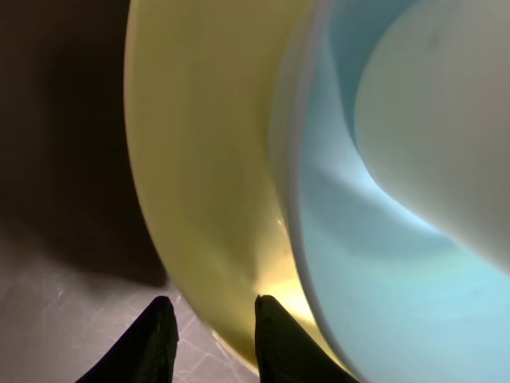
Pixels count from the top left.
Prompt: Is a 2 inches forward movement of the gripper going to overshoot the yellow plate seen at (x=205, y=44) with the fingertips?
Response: yes

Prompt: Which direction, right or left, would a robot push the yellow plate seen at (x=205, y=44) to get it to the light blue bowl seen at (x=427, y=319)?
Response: right

